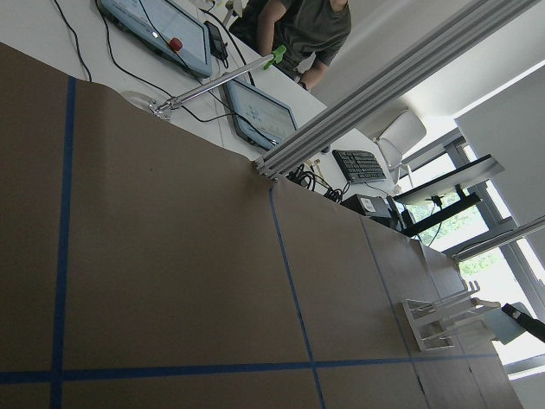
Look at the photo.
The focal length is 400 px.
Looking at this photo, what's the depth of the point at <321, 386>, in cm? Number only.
63.6
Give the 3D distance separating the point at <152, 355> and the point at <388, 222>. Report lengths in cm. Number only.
115.5
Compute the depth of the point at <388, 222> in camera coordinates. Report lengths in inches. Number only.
57.3
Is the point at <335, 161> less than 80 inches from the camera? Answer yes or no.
yes
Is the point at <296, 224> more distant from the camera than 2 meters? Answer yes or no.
no
